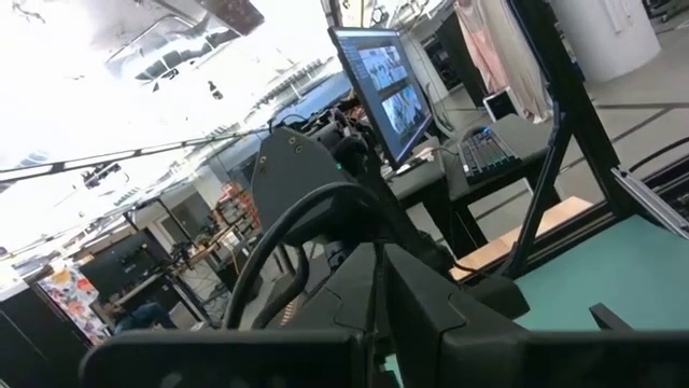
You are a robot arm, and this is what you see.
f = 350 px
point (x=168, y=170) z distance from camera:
4.90 m.
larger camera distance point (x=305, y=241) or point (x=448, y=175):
Point (x=448, y=175).
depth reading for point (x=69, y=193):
4.26 m.
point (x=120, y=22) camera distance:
3.08 m.
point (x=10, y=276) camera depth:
3.74 m.
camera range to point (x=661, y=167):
0.66 m.
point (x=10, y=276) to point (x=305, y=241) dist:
5.12 m.
